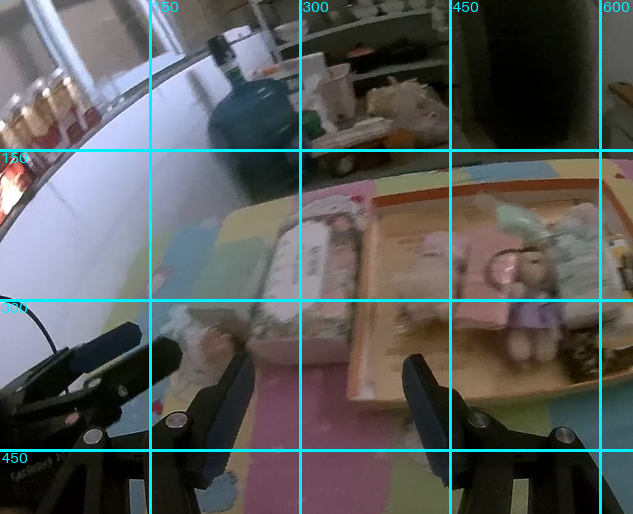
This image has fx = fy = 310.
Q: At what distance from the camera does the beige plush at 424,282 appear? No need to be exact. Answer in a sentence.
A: The beige plush at 424,282 appears at a camera distance of 232 mm.
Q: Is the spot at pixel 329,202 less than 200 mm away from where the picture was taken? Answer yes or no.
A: no
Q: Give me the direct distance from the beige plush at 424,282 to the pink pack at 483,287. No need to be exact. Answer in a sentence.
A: The Euclidean distance from the beige plush at 424,282 to the pink pack at 483,287 measures 49 mm.
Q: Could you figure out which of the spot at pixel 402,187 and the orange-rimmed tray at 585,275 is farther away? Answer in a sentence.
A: Comparing how far the spot at pixel 402,187 and the orange-rimmed tray at 585,275 are from the camera, the farther is the spot at pixel 402,187.
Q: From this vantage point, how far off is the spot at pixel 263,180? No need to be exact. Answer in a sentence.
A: In camera coordinates, the spot at pixel 263,180 has a depth of 1041 mm.
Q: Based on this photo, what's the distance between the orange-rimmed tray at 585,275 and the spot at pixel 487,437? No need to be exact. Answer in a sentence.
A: The actual distance between the orange-rimmed tray at 585,275 and the spot at pixel 487,437 is close to 181 mm.
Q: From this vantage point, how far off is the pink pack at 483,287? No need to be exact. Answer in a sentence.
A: Looking through the camera, the pink pack at 483,287 is about 202 mm away.
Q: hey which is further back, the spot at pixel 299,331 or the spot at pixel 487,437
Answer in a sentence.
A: Comparing the spot at pixel 299,331 with the spot at pixel 487,437, the object at greater depth is the spot at pixel 299,331.
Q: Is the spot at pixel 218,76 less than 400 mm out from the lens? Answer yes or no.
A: no
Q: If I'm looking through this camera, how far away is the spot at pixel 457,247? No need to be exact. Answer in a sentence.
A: The spot at pixel 457,247 lies at roughly 245 mm from the camera.
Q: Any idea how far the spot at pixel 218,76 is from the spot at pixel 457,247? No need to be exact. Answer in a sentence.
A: From the spot at pixel 218,76 to the spot at pixel 457,247 it is 1124 mm.
